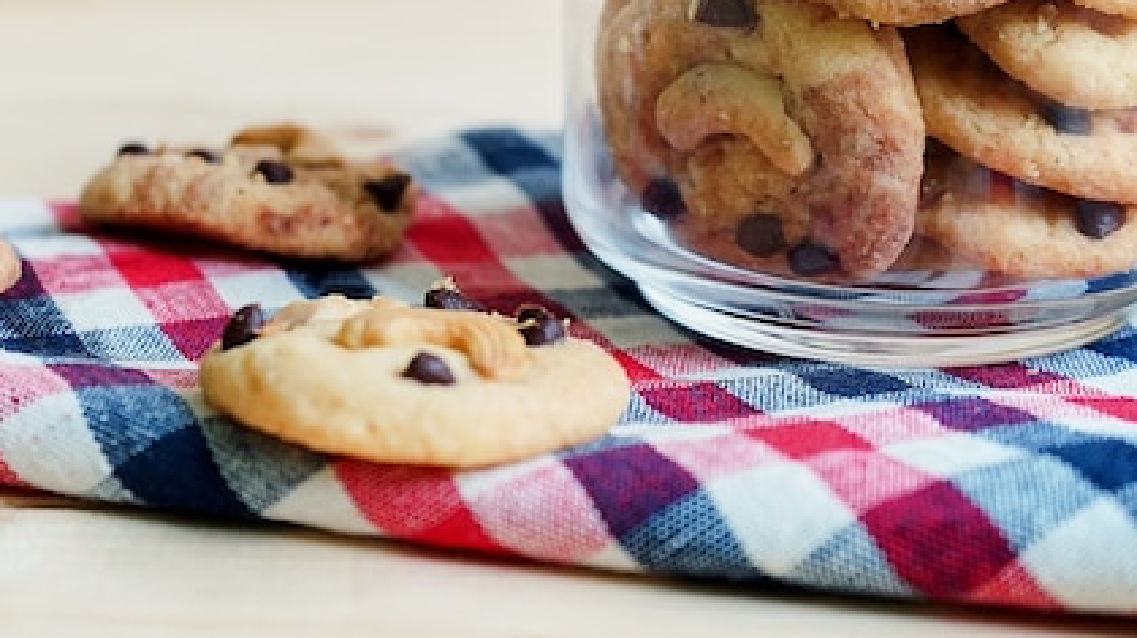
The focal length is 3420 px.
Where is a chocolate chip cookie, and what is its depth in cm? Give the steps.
Position in the image: (411, 381)
Edge pixels: (204, 365), (628, 392)
Size in the image = √((628 − 204)² + (392 − 365)²) = 425 px
True size ≈ 5.8 cm
Depth = focal length × true size / size in the image = 3420 × 5.8 / 425 = 46.7 cm
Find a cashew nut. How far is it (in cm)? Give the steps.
Position in the image: (443, 332)
Edge pixels: (348, 319), (525, 348)
Size in the image = √((525 − 348)² + (348 − 319)²) = 179 px
True size ≈ 2.5 cm
Depth = focal length × true size / size in the image = 3420 × 2.5 / 179 = 47.8 cm
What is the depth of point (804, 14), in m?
0.501
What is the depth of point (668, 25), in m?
0.518
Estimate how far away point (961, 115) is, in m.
0.499
